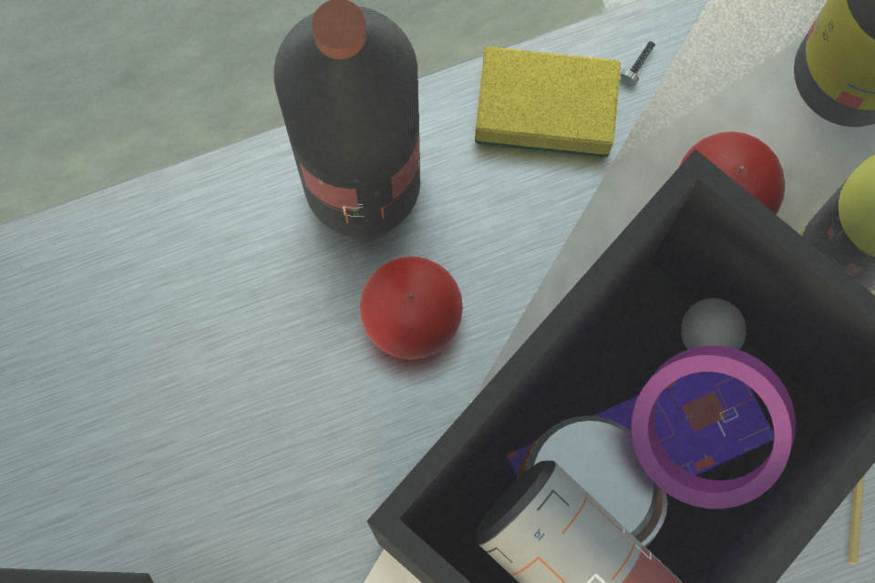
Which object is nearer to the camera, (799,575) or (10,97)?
(799,575)

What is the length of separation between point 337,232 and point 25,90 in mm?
524

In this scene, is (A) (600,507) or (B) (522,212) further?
(B) (522,212)

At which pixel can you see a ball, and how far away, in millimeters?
[714, 325], 1044 millimeters

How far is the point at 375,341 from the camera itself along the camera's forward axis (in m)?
1.133

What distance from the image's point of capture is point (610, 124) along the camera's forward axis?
3.857ft

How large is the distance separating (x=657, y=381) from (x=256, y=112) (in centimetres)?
99.1

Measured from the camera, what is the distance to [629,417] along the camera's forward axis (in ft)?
3.483

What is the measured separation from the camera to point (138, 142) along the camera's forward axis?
5.946ft

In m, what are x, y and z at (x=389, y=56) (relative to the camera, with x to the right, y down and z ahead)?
(-0.028, -0.139, 0.943)

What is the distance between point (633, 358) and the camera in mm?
1167

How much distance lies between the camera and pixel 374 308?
112.0cm

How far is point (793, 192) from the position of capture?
1.197m

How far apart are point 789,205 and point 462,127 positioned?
252mm

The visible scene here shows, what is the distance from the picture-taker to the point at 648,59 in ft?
4.011

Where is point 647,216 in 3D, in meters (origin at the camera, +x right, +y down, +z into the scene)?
(0.127, -0.045, 0.965)

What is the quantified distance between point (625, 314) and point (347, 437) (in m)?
0.222

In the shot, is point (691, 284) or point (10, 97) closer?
point (691, 284)
